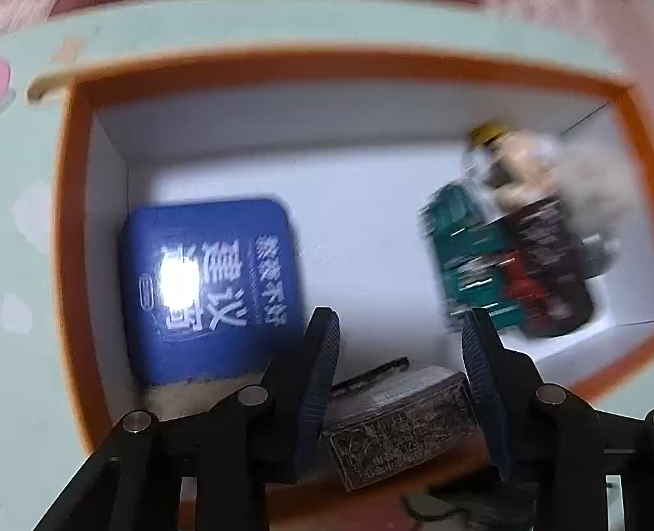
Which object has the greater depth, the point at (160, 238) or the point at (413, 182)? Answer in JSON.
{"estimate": "point at (413, 182)"}
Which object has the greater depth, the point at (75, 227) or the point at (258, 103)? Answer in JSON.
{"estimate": "point at (258, 103)"}
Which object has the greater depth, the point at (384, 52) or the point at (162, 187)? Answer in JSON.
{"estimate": "point at (162, 187)"}
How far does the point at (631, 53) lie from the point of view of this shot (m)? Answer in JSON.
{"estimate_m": 0.53}
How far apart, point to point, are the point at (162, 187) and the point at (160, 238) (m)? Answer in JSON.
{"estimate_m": 0.04}
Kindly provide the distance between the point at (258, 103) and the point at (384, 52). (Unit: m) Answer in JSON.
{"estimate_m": 0.05}
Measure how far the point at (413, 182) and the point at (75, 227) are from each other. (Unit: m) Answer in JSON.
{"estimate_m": 0.14}
